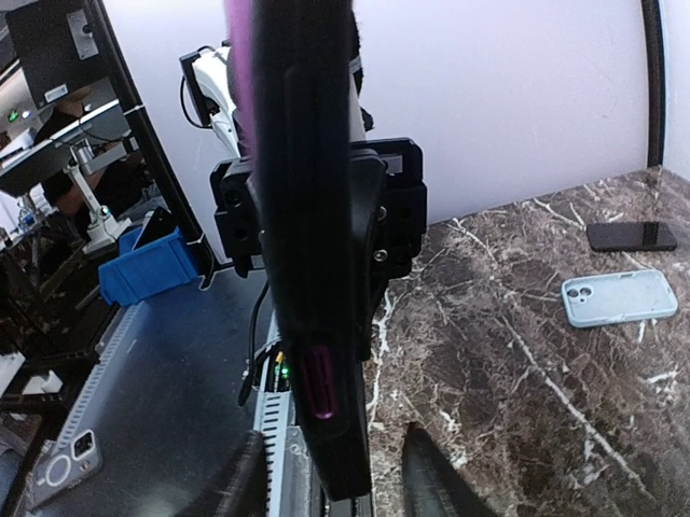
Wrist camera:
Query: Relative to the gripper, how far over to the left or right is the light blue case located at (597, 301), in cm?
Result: right 32.0
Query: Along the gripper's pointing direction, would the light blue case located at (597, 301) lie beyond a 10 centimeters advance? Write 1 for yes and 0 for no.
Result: 1
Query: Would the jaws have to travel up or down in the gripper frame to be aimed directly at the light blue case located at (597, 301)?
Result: down
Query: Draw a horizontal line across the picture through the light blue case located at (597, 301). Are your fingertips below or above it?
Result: below
